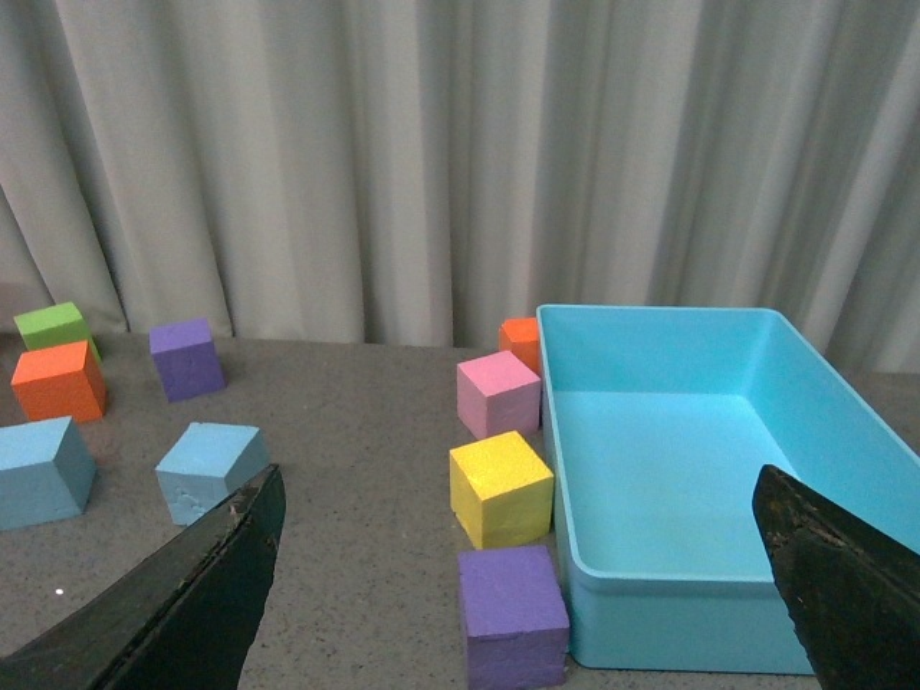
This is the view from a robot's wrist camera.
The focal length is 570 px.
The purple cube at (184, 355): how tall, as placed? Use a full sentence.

The purple cube at (184, 355) rises 6.7 cm from the table.

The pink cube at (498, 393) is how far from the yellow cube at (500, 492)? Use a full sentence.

The distance from the yellow cube at (500, 492) to the pink cube at (498, 393) is 12.6 cm.

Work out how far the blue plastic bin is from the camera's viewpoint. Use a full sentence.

Seen from the camera, the blue plastic bin lies at a depth of 57.7 cm.

